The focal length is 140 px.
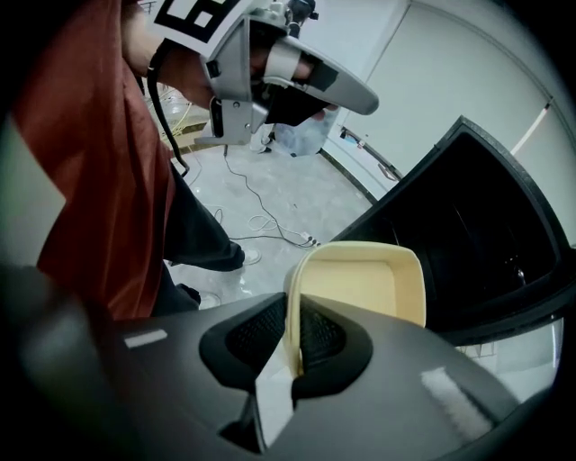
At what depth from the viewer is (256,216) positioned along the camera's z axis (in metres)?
1.041

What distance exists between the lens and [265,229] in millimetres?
1006

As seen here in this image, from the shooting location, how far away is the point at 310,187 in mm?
1385

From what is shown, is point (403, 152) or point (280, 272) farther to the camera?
point (403, 152)

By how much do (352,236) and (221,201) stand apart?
972mm

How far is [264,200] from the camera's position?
1.138 meters

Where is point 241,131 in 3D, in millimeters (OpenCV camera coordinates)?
(-46, -94, 112)

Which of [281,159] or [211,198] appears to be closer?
[211,198]

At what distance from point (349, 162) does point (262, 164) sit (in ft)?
3.627

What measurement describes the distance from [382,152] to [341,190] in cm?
71.8

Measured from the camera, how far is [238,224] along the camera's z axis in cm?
96.4

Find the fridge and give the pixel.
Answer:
(486, 235)

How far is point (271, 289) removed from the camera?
809 millimetres

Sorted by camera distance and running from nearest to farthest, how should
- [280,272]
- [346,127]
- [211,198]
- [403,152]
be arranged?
1. [280,272]
2. [211,198]
3. [403,152]
4. [346,127]

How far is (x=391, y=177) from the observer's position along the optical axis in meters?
1.315

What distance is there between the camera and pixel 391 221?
16.26 inches

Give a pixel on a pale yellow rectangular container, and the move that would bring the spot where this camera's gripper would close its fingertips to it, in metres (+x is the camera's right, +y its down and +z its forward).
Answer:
(364, 284), offset (0.099, 0.016, 0.040)

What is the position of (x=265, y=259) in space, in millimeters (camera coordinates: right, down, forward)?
(-161, 218, 892)

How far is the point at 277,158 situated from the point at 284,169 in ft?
0.677
